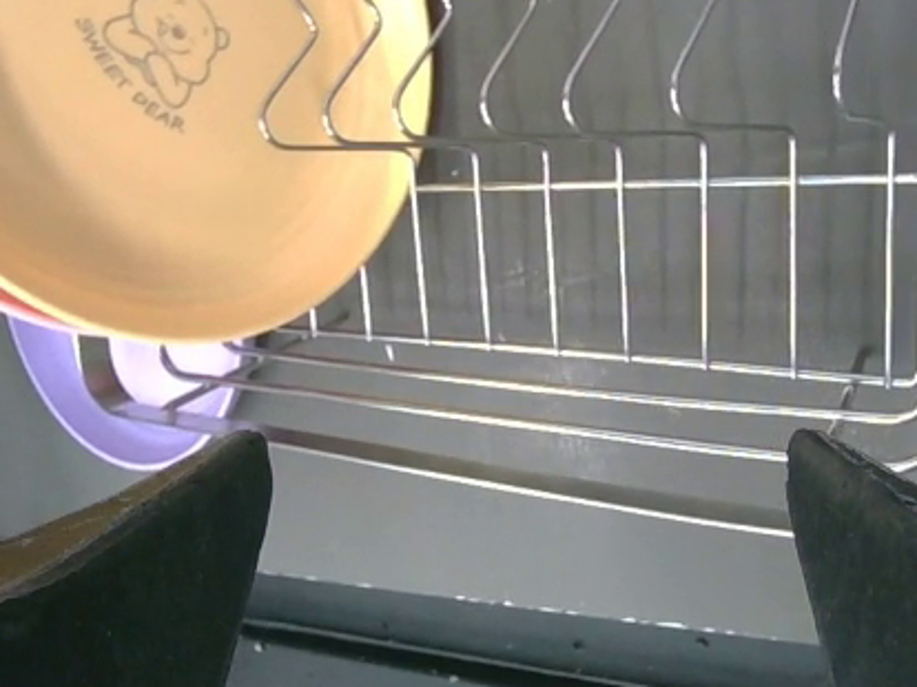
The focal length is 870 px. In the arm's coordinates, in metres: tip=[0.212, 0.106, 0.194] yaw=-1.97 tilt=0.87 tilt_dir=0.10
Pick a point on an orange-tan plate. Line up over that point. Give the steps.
Orange-tan plate: at (107, 34)
Spot straight below the gripper: (790, 326)
Gap right in the picture ≈ -0.176 m
Gap up in the picture ≈ 0.093 m
Picture right, in the arm's axes = (cos(yaw), sin(yaw)) = (cos(-1.97), sin(-1.97)) = (-0.389, -0.921)
Picture up, in the arm's axes = (-sin(yaw), cos(yaw)) = (0.921, -0.389)
Move = gap right · picture right + gap up · picture up = -0.176 · (-0.389, -0.921) + 0.093 · (0.921, -0.389) = (0.154, 0.126) m
New position = tip + move = (0.212, 0.106) + (0.154, 0.126) = (0.366, 0.232) m
Length of the move = √(0.154² + 0.126²) = 0.199 m
Already lined up (within 0.02 m)? 0.199 ≥ 0.02, so no
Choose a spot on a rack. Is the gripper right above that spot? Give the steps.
Rack: at (727, 187)
Spot straight below the gripper: (790, 326)
Gap right in the picture ≈ -0.024 m
Gap up in the picture ≈ 0.050 m
Picture right, in the arm's axes = (cos(yaw), sin(yaw)) = (cos(-1.97), sin(-1.97)) = (-0.389, -0.921)
Picture up, in the arm's axes = (-sin(yaw), cos(yaw)) = (0.921, -0.389)
Move = gap right · picture right + gap up · picture up = -0.024 · (-0.389, -0.921) + 0.050 · (0.921, -0.389) = (0.055, 0.003) m
New position = tip + move = (0.212, 0.106) + (0.055, 0.003) = (0.267, 0.109) m
Length of the move = √(0.055² + 0.003²) = 0.055 m
Lined up (within 0.02 m)? 0.055 ≥ 0.02, so no
